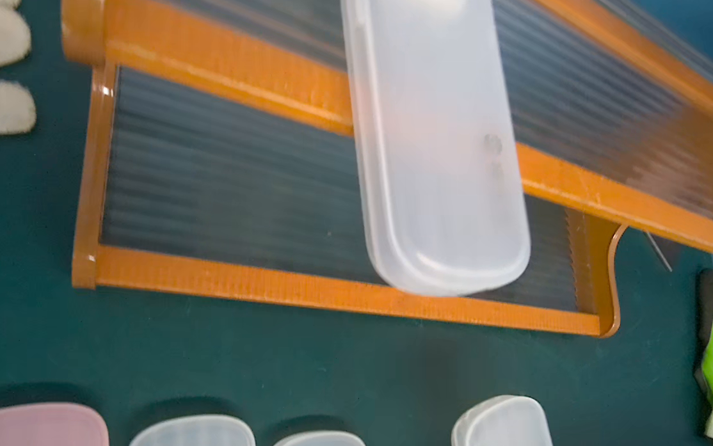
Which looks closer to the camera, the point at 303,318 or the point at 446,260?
the point at 446,260

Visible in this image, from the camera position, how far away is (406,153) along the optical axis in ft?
0.521

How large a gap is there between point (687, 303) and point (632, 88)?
1.410 feet

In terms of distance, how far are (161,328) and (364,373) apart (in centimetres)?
14.7

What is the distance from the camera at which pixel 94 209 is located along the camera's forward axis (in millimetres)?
223

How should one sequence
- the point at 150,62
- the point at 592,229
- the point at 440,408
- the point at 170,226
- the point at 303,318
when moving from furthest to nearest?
1. the point at 592,229
2. the point at 440,408
3. the point at 303,318
4. the point at 170,226
5. the point at 150,62

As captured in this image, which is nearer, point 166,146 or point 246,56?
point 246,56

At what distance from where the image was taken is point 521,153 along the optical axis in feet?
0.735

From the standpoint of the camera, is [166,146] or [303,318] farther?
[303,318]

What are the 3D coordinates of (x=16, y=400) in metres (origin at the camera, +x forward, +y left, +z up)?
(0.211, 0.178, -0.087)

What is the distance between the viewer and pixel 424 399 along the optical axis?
1.103ft

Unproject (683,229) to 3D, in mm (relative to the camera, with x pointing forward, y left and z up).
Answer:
(297, -220, -6)

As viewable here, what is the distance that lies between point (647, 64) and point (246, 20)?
0.978ft

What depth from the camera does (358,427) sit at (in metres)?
0.301

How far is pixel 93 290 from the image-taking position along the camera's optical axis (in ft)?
0.798

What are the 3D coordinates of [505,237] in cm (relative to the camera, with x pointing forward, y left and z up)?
(17.3, -5.9, -0.7)

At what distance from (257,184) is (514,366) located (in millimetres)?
282

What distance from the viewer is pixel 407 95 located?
16.6cm

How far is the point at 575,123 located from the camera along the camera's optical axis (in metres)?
0.266

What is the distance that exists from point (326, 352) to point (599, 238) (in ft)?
1.081

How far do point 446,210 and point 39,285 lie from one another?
8.77 inches

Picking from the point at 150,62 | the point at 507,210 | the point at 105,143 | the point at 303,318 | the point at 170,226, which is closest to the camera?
the point at 150,62

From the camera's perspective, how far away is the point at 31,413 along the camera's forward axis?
0.204 m
